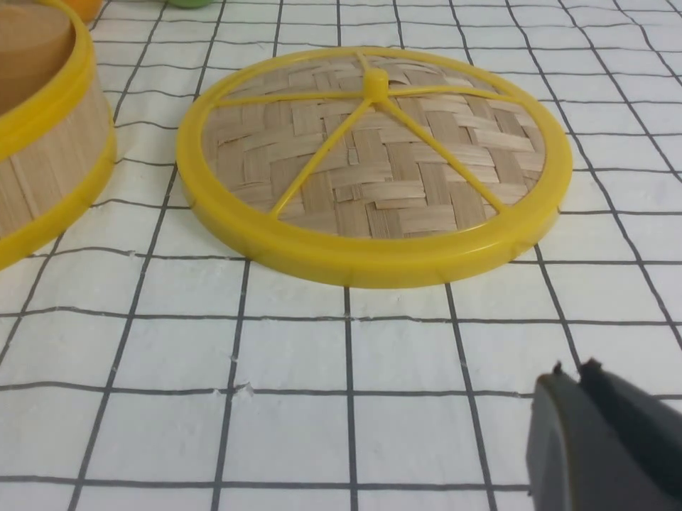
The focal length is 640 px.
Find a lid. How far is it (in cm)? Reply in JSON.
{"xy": [374, 166], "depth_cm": 33.6}
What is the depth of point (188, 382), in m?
0.28
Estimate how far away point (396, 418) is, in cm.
26.1
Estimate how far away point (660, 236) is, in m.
0.34
